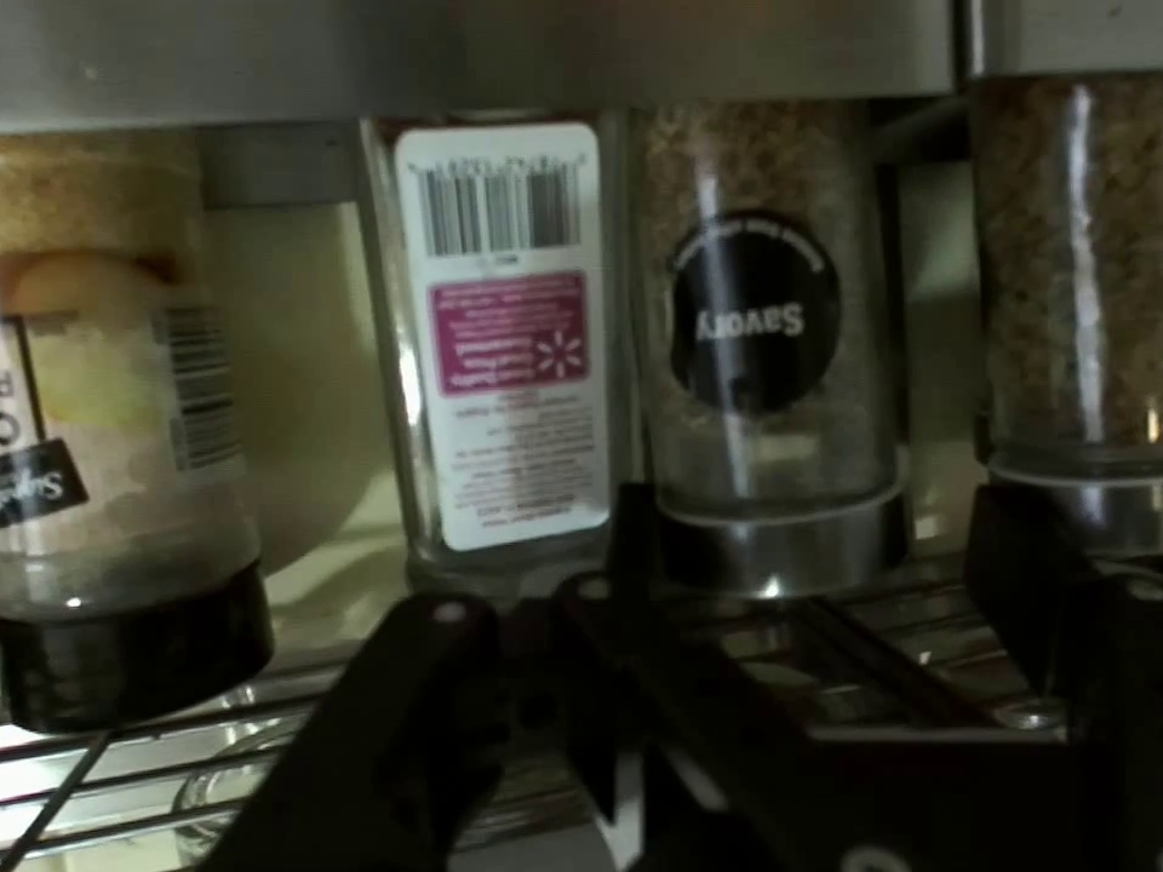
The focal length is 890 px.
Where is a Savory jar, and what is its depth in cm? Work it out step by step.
Position in the image: (774, 365)
Endpoints: (640, 359), (890, 336)
Apparent span = √((890 - 640)² + (359 - 336)²) = 251 px
Actual span ≈ 4.1 cm
Distance from the camera = focal length · actual span / apparent span = 890 · 4.1 / 251 = 14.5 cm
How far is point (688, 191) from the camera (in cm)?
13.4
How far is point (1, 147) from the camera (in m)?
0.130
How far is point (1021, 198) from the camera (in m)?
0.149
